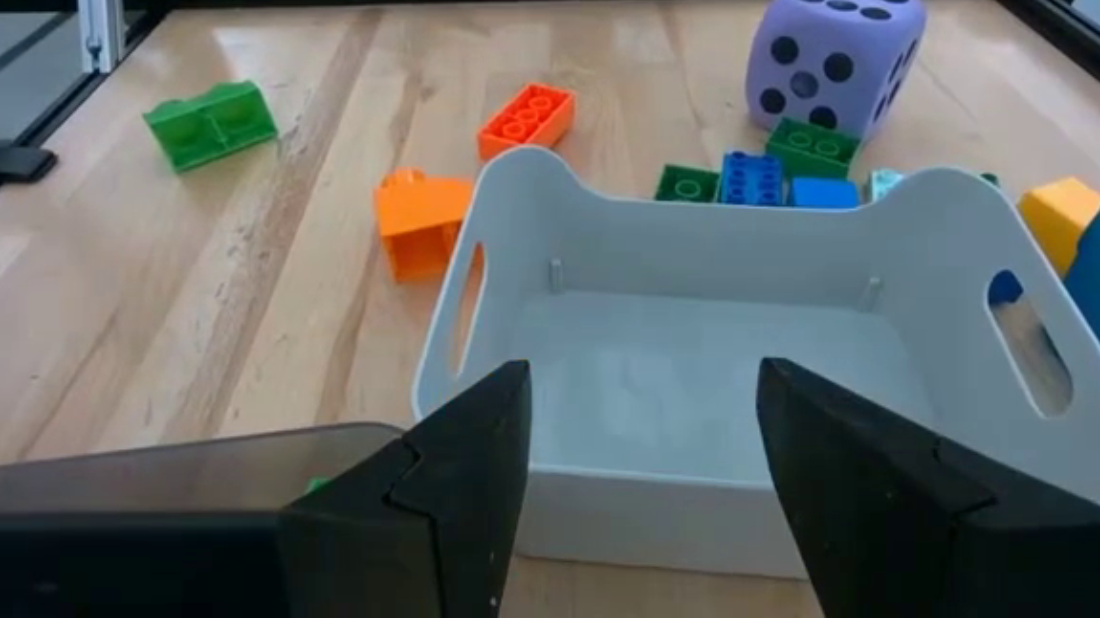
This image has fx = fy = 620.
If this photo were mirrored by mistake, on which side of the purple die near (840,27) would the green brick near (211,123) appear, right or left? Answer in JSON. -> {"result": "right"}
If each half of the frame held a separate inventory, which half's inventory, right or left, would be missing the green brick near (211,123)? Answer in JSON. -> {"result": "right"}
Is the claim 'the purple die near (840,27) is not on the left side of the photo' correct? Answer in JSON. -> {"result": "yes"}
